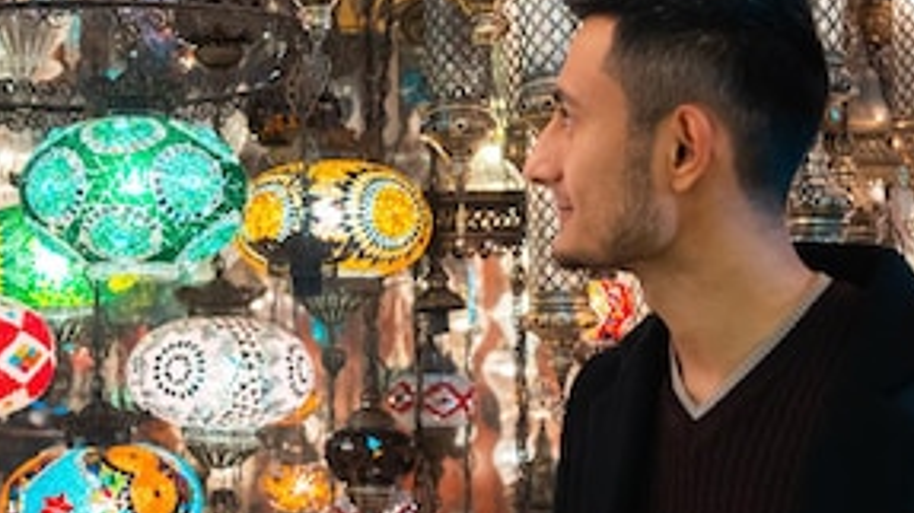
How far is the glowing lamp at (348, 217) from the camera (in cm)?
250.0
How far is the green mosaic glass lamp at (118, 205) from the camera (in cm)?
227.7
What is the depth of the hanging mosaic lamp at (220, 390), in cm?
235.0
